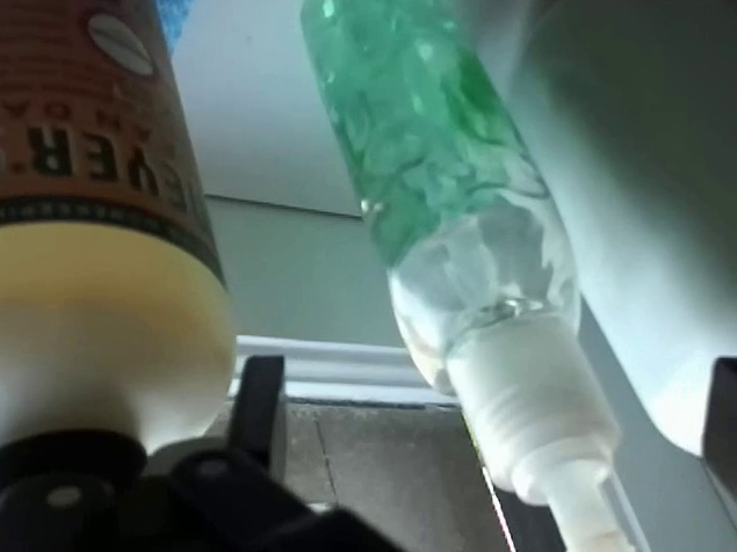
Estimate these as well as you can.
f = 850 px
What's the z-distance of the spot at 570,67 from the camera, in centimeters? 24.0 cm.
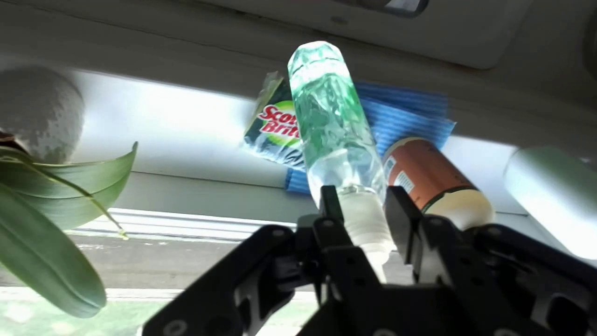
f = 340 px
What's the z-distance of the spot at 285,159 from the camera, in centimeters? 33.5 cm.
